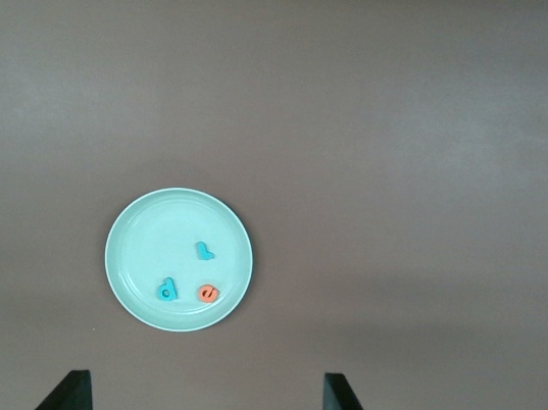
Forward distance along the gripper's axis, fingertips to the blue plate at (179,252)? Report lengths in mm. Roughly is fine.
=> 387mm.
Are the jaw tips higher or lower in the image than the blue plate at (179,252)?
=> Lower.
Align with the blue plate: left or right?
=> Left.
